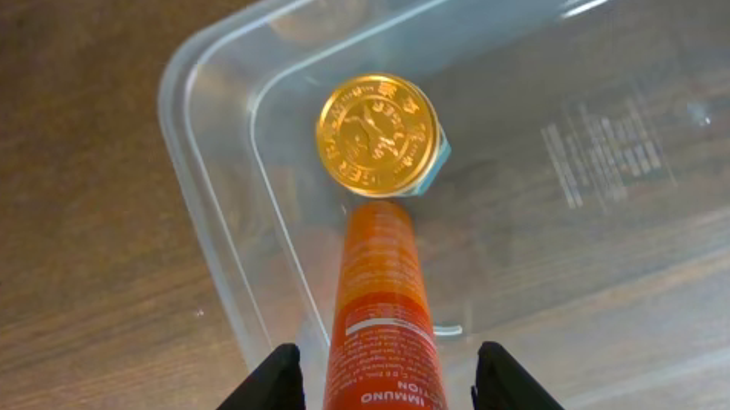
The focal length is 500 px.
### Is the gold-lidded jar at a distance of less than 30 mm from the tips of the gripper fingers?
Nope

